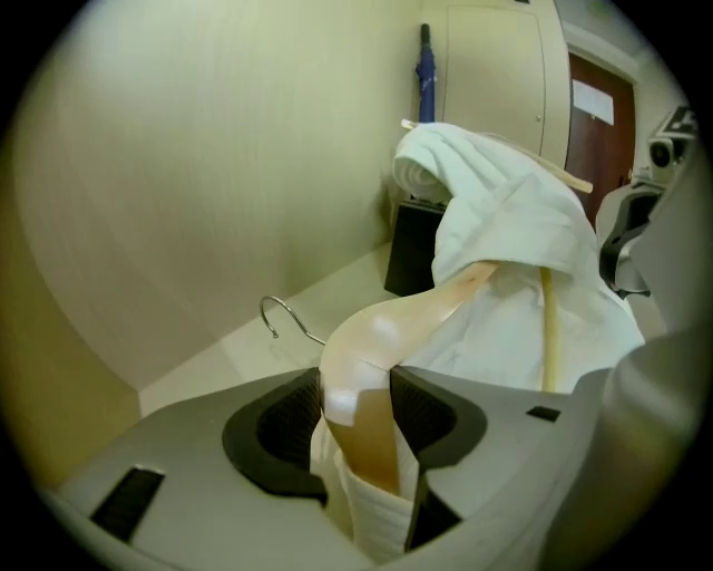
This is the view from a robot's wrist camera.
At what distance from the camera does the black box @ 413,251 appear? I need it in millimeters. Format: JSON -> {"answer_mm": 306}
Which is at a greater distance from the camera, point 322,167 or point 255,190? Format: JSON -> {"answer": "point 322,167"}
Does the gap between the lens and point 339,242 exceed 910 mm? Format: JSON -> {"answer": false}
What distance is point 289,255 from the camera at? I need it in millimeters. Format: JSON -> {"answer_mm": 315}
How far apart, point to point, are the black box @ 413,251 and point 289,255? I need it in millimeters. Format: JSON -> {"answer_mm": 241}
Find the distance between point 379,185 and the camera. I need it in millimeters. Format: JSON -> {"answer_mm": 455}
